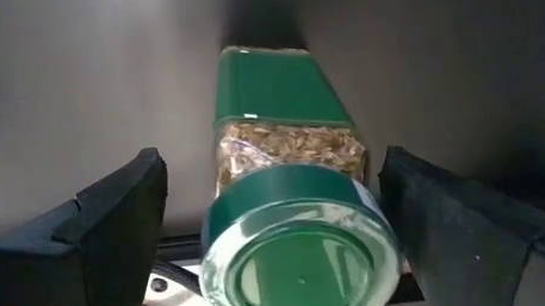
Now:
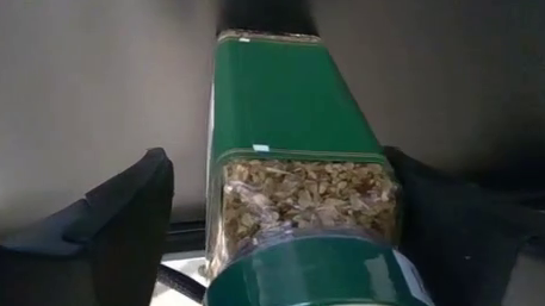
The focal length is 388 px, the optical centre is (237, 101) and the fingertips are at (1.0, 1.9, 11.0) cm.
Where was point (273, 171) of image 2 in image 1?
[259, 130]
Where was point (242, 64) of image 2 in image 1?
[240, 67]
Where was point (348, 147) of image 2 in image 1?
[323, 117]
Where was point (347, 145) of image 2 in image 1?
[322, 116]
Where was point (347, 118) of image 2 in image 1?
[325, 100]
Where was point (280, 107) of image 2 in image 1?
[269, 93]
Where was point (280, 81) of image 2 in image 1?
[272, 78]
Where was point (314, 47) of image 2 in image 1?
[302, 56]
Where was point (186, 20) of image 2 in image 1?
[197, 44]
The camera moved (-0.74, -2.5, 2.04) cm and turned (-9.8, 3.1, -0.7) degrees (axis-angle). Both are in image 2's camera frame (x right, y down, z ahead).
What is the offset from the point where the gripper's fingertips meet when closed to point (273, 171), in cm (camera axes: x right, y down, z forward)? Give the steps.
In image 1: (259, 130)
Lens distortion: small
Corrected for the turn = (259, 130) rotated by (9.8, -3.1, 0.7) degrees = (238, 64)
Disparity in y = 64 - 171 = -107 px
Pixels from centre = 64 - 101 = -37 px
Depth = (focal length × move down - pixels from centre × move ahead) / disparity = (388 × (-2.5) - (-37) × 2.04) / (-107) = (-970 - (-75.48)) / (-107) = -894.52 / (-107) = 8.4 cm
Right of the camera = (x - centre x) × depth / focal length = (273 - 237) × 8.4 / 388 = 0.8 cm
Down from the camera = (y - centre y) × depth / focal length = (171 - 101) × 8.4 / 388 = 1.5 cm
Offset = (right, down, depth) - fingertips = (0.8, 1.5, 8.4) - (1.0, 1.9, 11.0) = (-0.2, -0.4, -2.6) cm
If I closed now, would that point be between the fingertips? maybe
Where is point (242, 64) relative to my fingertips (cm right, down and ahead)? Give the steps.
In image 1: (240, 67)
Lens distortion: small
Corrected for the turn = (240, 67) rotated by (9.8, -3.1, 0.7) degrees = (220, -2)
Disparity in y = -2 - 64 = -66 px
Pixels from centre = -2 - 101 = -103 px
Depth = (focal length × move down - pixels from centre × move ahead) / disparity = (388 × (-2.5) - (-103) × 2.04) / (-66) = (-970 - (-210.12)) / (-66) = -759.88 / (-66) = 11.5 cm
Right of the camera = (x - centre x) × depth / focal length = (242 - 237) × 11.5 / 388 = 0.1 cm
Down from the camera = (y - centre y) × depth / focal length = (64 - 101) × 11.5 / 388 = -1.1 cm
Offset = (right, down, depth) - fingertips = (0.1, -1.1, 11.5) - (1.0, 1.9, 11.0) = (-0.9, -3.0, 0.5) cm
If I closed now, would that point be between the fingertips? no
